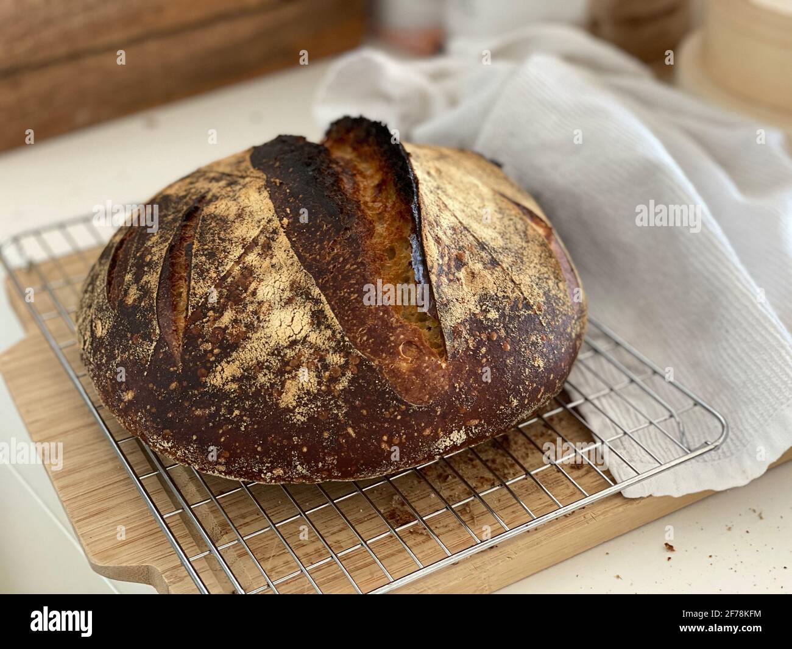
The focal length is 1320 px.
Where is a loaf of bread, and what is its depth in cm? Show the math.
Location: (331, 311)
Edges: (81, 339), (577, 280)
Size in the image = √((577 - 81)² + (339 - 280)²) = 499 px
True size ≈ 24.0 cm
Depth = focal length × true size / size in the image = 1320 × 24.0 / 499 = 63.5 cm
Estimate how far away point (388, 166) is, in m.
0.665
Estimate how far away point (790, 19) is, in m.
0.814
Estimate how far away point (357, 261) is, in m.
0.632
